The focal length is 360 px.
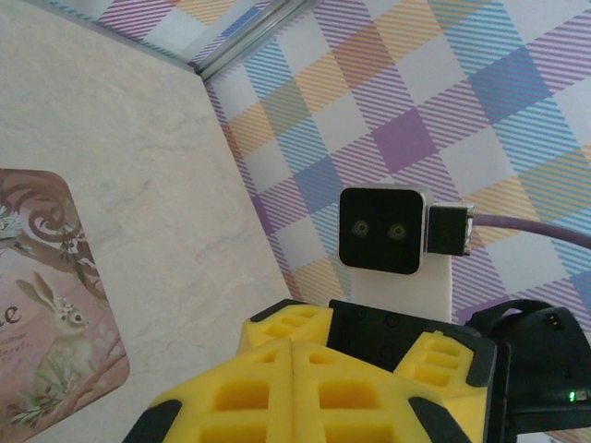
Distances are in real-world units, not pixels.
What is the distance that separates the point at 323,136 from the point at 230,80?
25.4 centimetres

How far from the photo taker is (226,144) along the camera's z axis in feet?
2.363

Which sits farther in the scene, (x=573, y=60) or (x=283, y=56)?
(x=283, y=56)

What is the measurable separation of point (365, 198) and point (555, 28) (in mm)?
574

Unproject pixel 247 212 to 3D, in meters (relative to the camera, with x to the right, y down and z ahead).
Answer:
(-0.079, -0.019, 0.682)

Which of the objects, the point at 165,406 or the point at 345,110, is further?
the point at 345,110

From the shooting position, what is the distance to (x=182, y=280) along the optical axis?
1.562ft

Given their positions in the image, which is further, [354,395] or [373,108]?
[373,108]

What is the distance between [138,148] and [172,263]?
0.568 feet

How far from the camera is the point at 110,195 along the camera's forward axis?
435 mm

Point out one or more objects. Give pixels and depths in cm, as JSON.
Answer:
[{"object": "pink tin", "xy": [56, 277], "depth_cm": 26.0}]

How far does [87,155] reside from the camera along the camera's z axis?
431 millimetres

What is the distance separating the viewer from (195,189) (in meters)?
0.577

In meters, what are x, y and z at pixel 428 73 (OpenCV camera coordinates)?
(0.236, -0.254, 0.613)

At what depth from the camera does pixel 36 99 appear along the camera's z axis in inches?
15.90

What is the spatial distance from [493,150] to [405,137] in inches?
5.56

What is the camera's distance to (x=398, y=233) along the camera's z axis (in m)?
0.169

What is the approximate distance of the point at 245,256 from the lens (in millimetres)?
616
